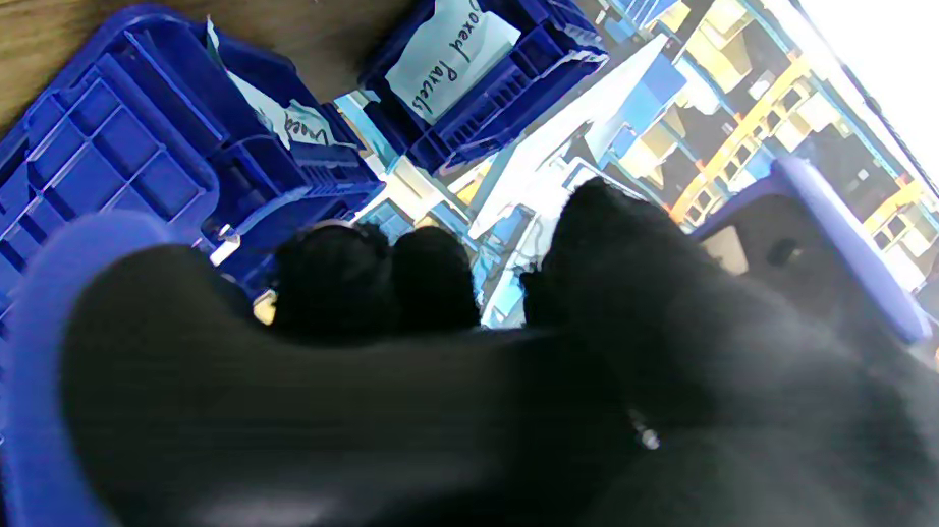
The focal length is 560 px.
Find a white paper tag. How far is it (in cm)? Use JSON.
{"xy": [463, 40], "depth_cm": 54.5}
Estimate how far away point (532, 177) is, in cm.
84.5
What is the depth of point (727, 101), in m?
1.056
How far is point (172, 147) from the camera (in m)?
0.275
